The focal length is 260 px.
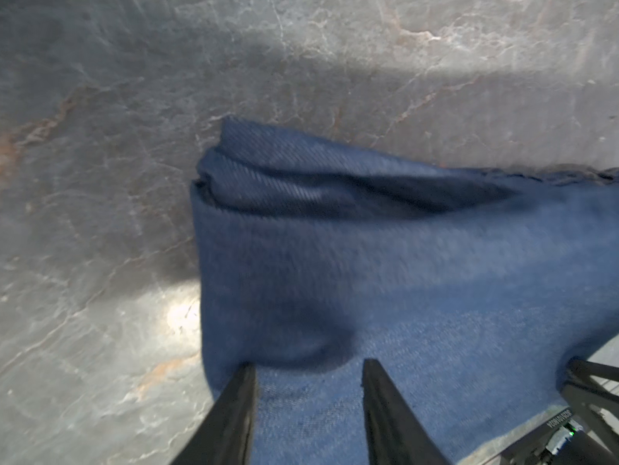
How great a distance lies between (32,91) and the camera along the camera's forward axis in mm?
82

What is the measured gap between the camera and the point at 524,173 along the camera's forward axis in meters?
0.185

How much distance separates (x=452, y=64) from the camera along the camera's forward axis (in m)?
0.139

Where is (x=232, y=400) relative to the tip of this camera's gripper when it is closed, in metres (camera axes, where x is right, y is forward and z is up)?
(-0.019, -0.022, 0.006)

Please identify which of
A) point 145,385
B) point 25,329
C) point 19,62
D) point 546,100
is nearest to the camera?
point 19,62

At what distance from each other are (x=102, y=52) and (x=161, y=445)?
0.562 feet

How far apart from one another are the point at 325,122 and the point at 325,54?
26 millimetres

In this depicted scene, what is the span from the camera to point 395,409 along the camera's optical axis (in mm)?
71

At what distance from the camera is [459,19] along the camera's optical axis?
0.133 m

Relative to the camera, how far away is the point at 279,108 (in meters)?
0.112

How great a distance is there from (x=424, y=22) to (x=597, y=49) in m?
0.149

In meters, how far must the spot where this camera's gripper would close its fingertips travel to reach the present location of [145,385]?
0.085

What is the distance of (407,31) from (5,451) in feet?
0.826

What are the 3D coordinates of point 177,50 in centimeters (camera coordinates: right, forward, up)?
(-4.8, 9.3, 6.2)

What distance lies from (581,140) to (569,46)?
0.068 metres

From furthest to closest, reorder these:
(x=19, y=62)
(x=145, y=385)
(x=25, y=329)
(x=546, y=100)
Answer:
(x=546, y=100) > (x=145, y=385) > (x=25, y=329) > (x=19, y=62)

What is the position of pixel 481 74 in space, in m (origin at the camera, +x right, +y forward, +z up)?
(0.096, 0.148, 0.083)

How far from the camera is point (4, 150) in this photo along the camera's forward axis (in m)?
0.083

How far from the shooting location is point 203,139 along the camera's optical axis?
0.105 m

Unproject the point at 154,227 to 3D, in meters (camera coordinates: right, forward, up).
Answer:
(-0.065, 0.107, 0.002)

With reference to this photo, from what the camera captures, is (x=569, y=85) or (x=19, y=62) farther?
(x=569, y=85)

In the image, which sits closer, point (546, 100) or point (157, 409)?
point (157, 409)

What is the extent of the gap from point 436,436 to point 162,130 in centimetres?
27.8

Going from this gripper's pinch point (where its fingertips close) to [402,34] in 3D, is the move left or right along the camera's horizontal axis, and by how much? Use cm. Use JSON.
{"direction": "right", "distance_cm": 4.7}

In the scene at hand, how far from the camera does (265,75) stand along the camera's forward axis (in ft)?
0.349

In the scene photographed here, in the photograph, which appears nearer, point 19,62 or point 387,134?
point 19,62

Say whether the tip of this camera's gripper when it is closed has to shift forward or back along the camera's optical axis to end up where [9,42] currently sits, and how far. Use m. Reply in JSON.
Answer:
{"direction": "back", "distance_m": 0.018}
